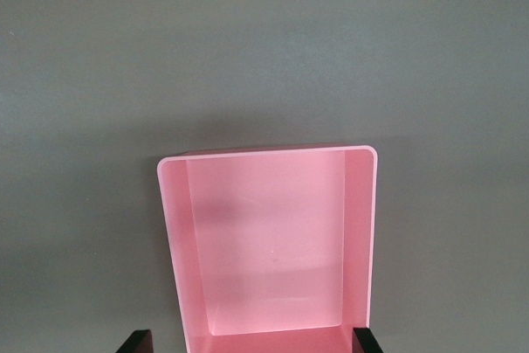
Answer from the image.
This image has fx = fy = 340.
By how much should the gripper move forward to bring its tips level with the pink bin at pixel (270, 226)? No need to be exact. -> About 33 cm
